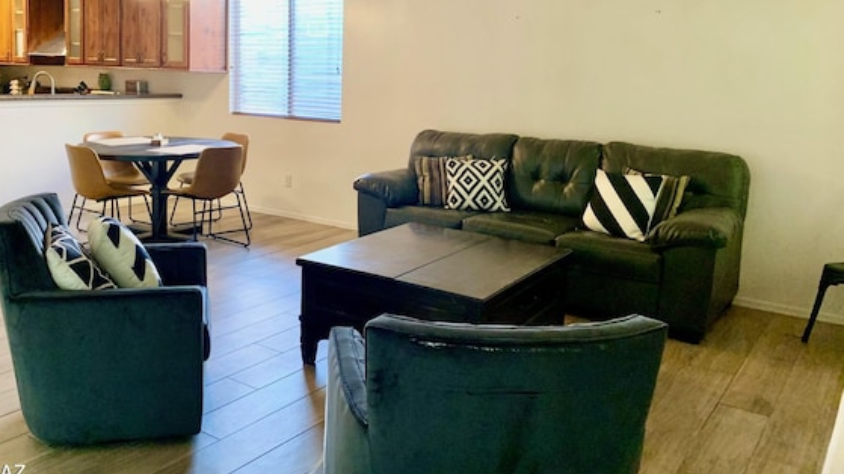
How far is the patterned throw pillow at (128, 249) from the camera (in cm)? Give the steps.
Edges: (93, 219), (155, 288)
True size ~ 33.1 cm
Size in the image = sqrt((155 - 93)**2 + (288 - 219)**2) = 93 px
Focal length ~ 680 px
Distance = focal length * true size / size in the image = 680 * 33.1 / 93 = 242.0 cm
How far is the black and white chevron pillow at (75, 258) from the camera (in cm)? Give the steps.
Edges: (49, 223), (104, 289)
True size ~ 29.3 cm
Size in the image = sqrt((104 - 49)**2 + (289 - 223)**2) = 86 px
Distance = focal length * true size / size in the image = 680 * 29.3 / 86 = 231.7 cm
